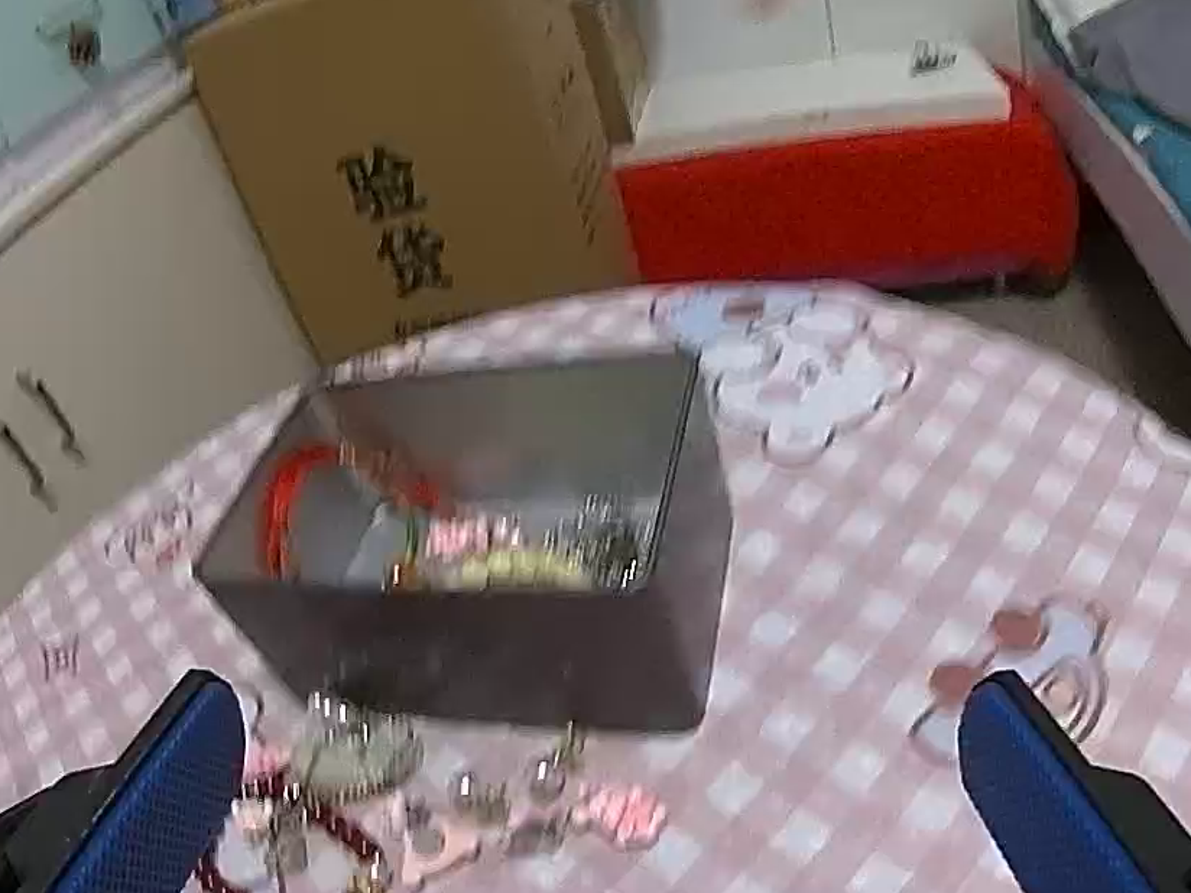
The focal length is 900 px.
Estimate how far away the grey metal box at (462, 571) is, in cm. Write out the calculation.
True span ≈ 11.1 cm
Endpoints: (456, 718), (471, 370)
Span in the image = √((471 − 456)² + (718 − 370)²) = 348 px
Depth = focal length × true span / span in the image = 900 × 11.1 / 348 = 28.7 cm
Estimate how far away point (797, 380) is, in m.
0.339
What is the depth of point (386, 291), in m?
1.203
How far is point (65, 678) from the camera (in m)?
0.315
